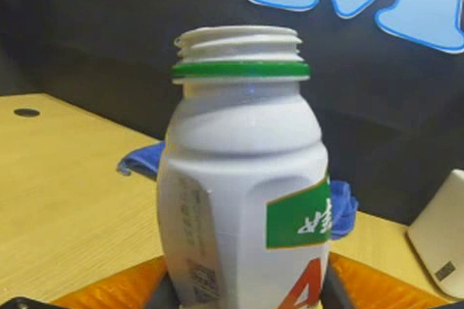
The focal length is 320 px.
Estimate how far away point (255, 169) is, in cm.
8.3
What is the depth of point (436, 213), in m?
0.389
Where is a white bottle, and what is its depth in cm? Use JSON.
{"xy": [243, 166], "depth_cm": 8.3}
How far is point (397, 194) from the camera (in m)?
0.478
